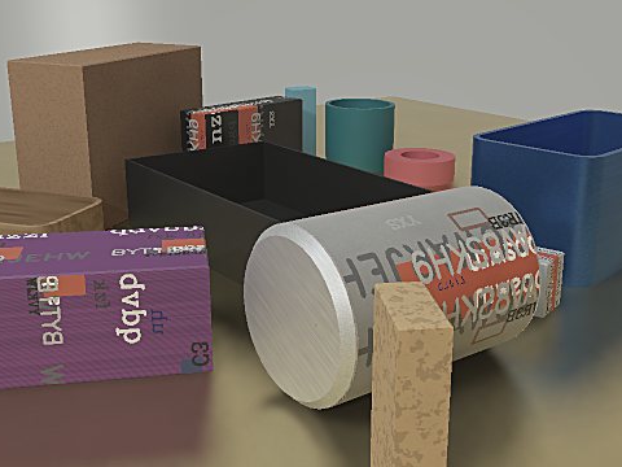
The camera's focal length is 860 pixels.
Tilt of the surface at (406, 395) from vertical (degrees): 0 deg
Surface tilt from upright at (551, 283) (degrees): 0 deg
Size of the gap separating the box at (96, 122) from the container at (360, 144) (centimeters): 11.2 cm
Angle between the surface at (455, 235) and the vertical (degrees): 49 deg
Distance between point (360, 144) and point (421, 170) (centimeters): 6.5 cm
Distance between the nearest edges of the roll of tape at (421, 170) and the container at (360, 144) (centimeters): 0.6 cm
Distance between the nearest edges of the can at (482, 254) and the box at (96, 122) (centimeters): 21.9 cm
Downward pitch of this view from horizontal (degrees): 18 deg
